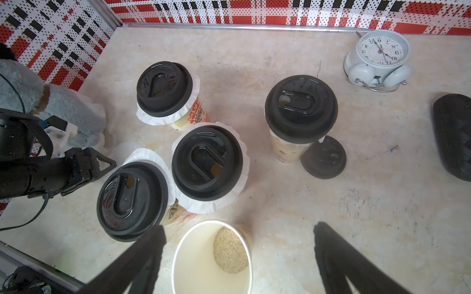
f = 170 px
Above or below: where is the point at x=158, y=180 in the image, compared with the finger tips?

Above.

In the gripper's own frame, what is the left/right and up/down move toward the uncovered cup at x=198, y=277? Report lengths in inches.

Left 2.0 in; down 6.0 in.

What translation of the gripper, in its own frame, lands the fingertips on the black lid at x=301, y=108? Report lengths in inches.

Right 3.1 in; up 1.3 in; forward 5.5 in.

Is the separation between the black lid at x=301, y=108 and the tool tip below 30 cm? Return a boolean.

True

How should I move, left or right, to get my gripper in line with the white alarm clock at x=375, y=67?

Right.

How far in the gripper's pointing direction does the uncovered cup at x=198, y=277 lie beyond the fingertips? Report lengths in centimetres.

5.7 cm.

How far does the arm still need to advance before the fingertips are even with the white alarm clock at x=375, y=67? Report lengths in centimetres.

32.9 cm.

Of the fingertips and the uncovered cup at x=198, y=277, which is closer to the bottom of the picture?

The uncovered cup at x=198, y=277.

